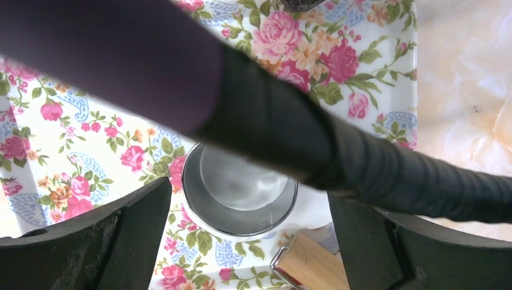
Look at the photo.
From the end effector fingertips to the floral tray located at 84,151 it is fourteen centimetres.
